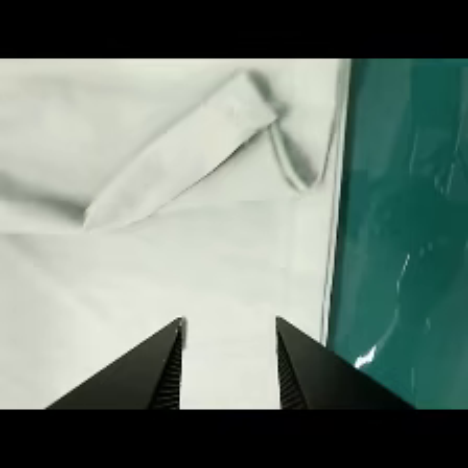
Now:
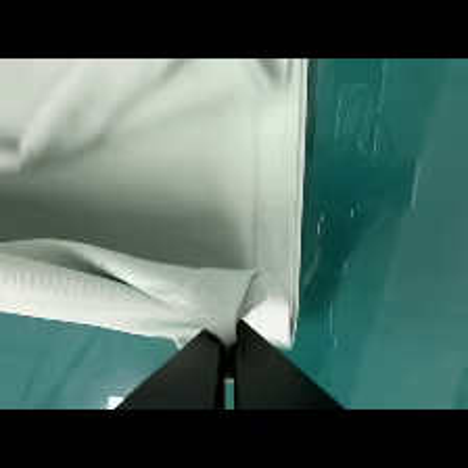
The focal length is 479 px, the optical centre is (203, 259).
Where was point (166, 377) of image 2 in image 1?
on the gripper
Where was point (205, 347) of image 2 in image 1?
on the gripper
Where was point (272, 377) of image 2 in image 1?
on the gripper
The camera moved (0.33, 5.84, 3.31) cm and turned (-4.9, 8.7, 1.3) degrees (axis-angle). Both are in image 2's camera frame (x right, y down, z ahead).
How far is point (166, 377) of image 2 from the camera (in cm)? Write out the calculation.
Match in image 1: it moves with the camera, so can't triangulate
Depth by eye: about 11.9 cm
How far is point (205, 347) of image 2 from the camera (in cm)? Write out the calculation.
Match in image 1: it moves with the camera, so can't triangulate
Depth by eye: about 13.8 cm
